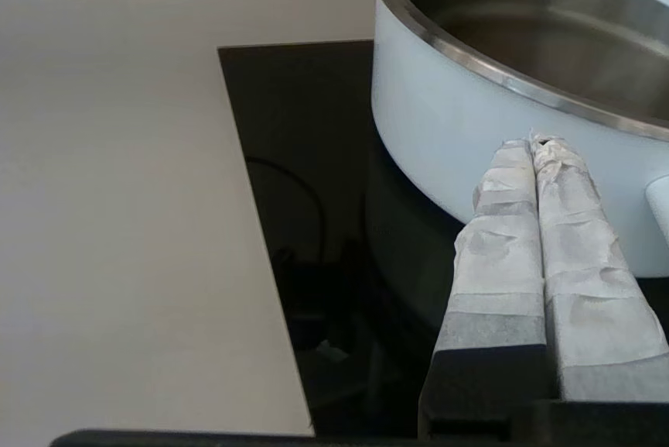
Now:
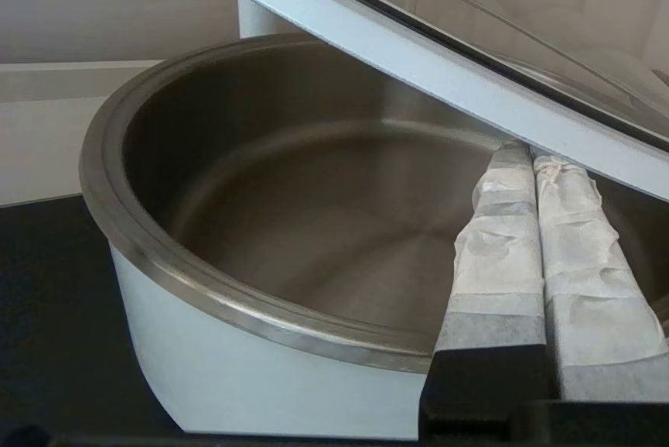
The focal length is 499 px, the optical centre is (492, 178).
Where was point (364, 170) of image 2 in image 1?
[532, 48]
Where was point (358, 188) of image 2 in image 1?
[527, 62]
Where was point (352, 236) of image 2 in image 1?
hidden
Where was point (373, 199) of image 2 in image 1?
[539, 71]
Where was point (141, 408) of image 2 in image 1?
[404, 179]
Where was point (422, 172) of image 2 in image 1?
[579, 54]
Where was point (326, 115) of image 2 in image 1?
out of view
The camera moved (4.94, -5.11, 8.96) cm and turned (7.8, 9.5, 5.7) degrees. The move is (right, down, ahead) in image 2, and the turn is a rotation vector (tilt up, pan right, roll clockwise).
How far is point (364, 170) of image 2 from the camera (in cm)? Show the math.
Same point in image 1: (532, 48)
Lens distortion: small
Corrected for the turn = (532, 48) rotated by (-7.8, -9.5, -5.7) degrees = (440, 119)
Parallax in x = 440 - 364 = 76 px
Pixels from centre = 440 - 492 = -52 px
Depth = (focal length × move right - pixels from centre × move ahead) / parallax = (499 × 4.94 - (-52) × 8.96) / 76 = (2465.06 - (-465.92)) / 76 = 2930.98 / 76 = 38.6 cm
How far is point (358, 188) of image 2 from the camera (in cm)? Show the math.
Same point in image 1: (527, 62)
Lens distortion: small
Corrected for the turn = (527, 62) rotated by (-7.8, -9.5, -5.7) degrees = (436, 133)
Parallax in x = 436 - 358 = 78 px
Pixels from centre = 436 - 492 = -56 px
Depth = (focal length × move right - pixels from centre × move ahead) / parallax = (499 × 4.94 - (-56) × 8.96) / 78 = (2465.06 - (-501.76)) / 78 = 2966.82 / 78 = 38.0 cm
